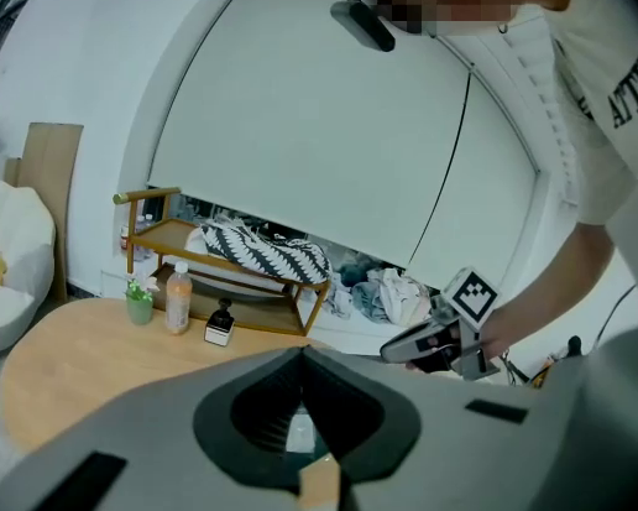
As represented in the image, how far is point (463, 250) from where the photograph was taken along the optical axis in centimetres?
148.2

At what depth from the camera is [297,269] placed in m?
0.56

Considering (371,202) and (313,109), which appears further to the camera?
(371,202)

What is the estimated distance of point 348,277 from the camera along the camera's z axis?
5.210 feet

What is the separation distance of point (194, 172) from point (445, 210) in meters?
1.69

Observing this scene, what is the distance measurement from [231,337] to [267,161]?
83.6 cm

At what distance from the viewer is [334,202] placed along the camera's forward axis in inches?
41.42

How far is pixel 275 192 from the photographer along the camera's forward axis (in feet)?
3.12

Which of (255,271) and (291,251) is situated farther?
(291,251)

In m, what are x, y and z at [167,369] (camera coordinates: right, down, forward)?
(-0.360, 0.276, 0.323)

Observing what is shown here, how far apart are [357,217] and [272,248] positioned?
71.7 centimetres

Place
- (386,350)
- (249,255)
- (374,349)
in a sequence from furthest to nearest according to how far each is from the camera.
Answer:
(374,349) → (249,255) → (386,350)

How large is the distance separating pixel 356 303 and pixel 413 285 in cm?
42.5

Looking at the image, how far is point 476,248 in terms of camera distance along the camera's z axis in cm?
153.7

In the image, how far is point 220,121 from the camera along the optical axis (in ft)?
2.49

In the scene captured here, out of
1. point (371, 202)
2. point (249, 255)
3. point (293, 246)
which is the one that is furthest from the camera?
point (371, 202)

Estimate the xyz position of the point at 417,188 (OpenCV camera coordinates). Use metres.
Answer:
(0.665, -0.449, 1.159)

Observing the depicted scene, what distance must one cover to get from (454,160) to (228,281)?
171.8cm

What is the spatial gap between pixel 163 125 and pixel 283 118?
0.65 m

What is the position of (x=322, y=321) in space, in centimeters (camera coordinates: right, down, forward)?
(2.1, 37.7, 103.8)

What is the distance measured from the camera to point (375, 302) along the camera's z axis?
1.22 meters

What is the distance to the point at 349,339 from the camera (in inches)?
39.74

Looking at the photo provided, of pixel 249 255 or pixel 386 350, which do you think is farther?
pixel 249 255
